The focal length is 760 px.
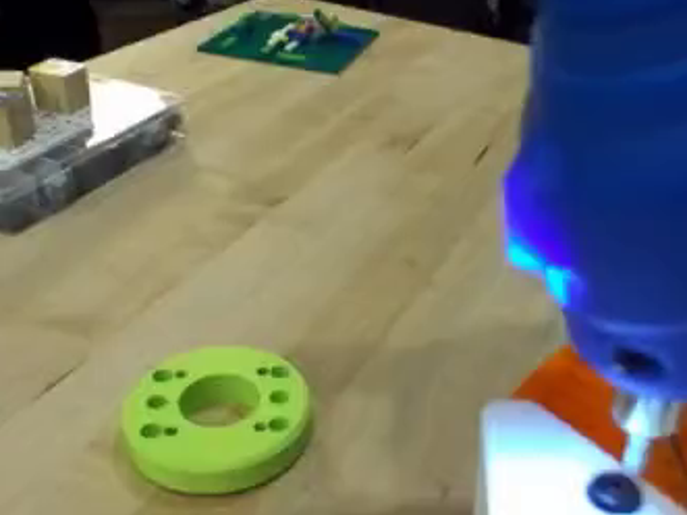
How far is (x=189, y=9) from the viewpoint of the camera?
230.4 cm

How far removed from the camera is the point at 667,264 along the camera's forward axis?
0.330 ft

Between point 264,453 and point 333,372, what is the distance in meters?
0.085

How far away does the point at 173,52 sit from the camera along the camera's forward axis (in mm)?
857

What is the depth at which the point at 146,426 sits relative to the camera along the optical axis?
0.362 m

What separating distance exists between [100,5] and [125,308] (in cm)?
193.9

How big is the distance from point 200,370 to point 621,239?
31.9 centimetres

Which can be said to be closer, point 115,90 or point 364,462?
point 364,462

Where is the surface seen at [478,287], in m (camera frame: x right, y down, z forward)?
(0.091, 0.020, 0.500)

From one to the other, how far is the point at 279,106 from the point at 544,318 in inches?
14.88

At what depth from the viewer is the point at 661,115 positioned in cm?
9.1

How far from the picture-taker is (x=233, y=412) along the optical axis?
395 millimetres

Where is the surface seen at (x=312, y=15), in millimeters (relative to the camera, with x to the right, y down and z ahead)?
(-34, -289, 940)

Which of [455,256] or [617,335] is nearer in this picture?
[617,335]

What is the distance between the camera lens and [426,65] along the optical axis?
2.873 ft

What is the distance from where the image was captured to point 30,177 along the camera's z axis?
540 millimetres

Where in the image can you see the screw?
[615,497]

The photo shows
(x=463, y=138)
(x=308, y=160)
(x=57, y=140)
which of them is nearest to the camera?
(x=57, y=140)
